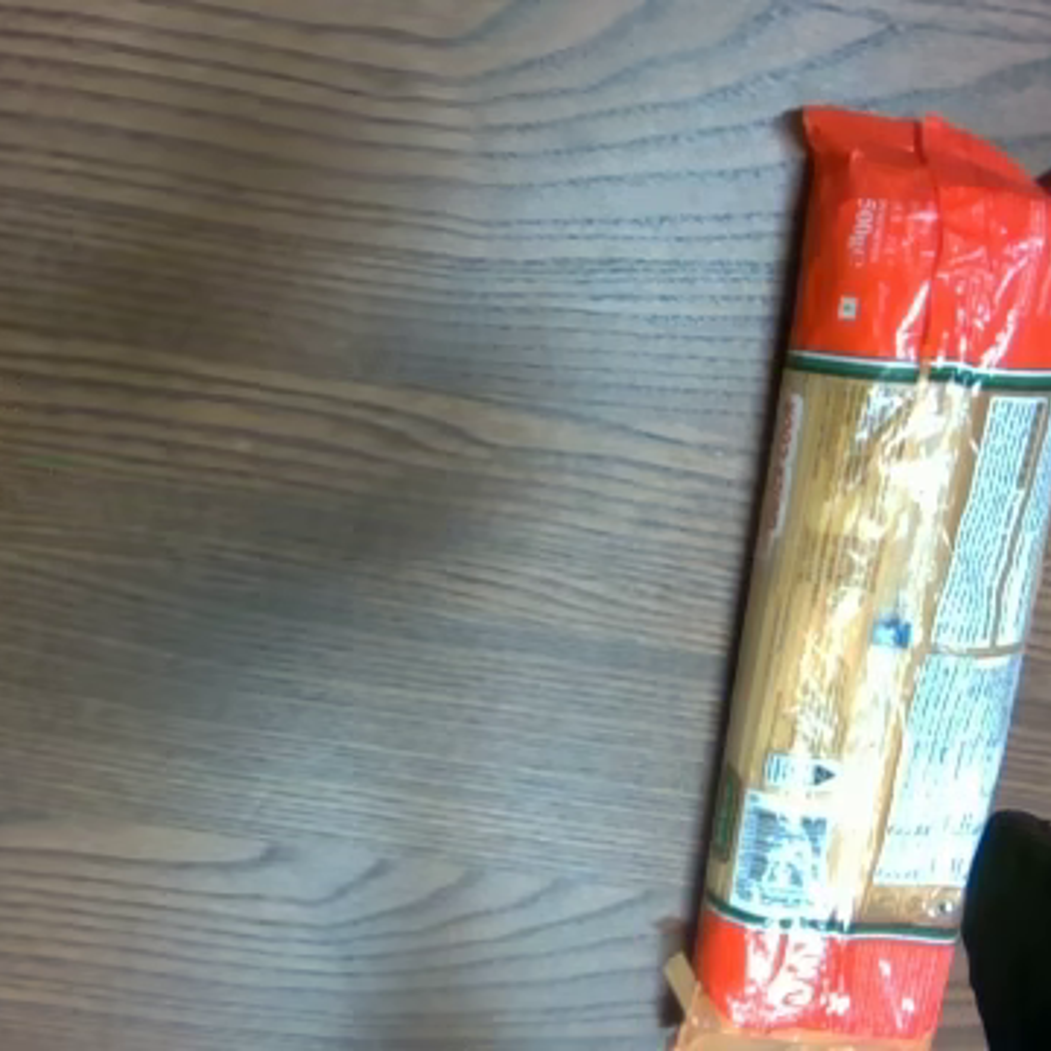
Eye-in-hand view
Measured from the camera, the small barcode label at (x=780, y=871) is 30.0 centimetres away.
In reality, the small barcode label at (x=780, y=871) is 2.7 centimetres wide.
